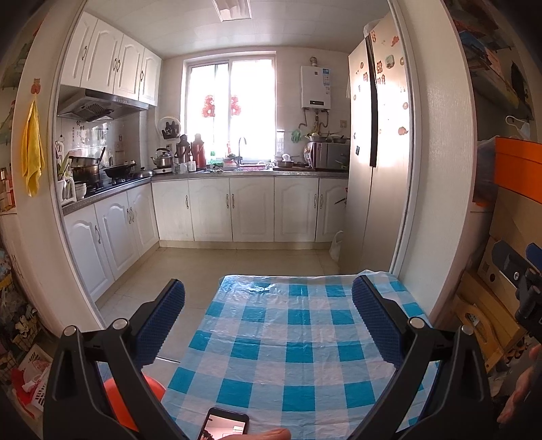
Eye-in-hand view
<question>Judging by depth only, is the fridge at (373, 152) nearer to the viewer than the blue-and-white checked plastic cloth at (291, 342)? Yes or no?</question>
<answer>No</answer>
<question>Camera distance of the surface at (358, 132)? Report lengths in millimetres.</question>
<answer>1206 mm from the camera.</answer>
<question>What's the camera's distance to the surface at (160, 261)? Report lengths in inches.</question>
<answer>About 70.2 in.</answer>
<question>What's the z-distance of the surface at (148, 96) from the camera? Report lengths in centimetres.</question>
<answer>168.4 cm, roughly.</answer>
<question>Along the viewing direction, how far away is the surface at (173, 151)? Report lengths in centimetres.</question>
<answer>Maybe 213.9 cm.</answer>
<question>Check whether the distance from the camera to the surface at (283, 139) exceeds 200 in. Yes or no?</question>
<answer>No</answer>
